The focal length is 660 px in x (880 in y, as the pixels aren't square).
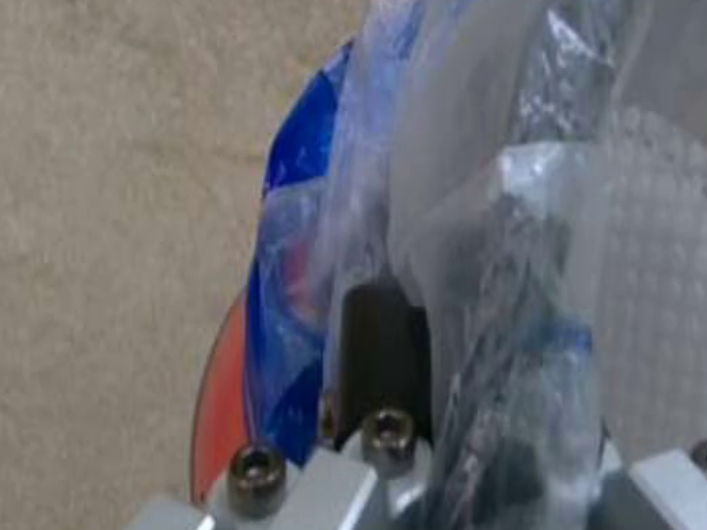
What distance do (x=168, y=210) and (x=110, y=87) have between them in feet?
0.252

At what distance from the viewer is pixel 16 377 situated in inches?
15.12

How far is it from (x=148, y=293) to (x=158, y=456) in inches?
3.09

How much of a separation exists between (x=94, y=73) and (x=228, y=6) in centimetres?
11.2

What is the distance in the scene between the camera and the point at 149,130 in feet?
1.520

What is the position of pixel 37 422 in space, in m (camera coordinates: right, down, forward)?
(-0.179, 0.067, 0.382)

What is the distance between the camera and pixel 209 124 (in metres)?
0.483

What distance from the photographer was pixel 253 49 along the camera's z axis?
1.693 ft

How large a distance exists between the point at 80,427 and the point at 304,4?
11.96 inches

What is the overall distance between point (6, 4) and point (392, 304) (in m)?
0.433

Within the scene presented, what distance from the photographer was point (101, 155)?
0.444m

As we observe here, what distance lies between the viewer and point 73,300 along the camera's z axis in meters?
0.410

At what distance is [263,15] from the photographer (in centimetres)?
52.8

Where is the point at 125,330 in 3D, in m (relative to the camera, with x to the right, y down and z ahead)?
(-0.142, 0.030, 0.419)

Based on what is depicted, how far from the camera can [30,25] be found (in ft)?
1.479

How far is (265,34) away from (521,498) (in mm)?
471

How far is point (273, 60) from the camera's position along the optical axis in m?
0.520

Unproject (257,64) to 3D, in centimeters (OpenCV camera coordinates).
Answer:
(-7.3, -11.6, 51.3)
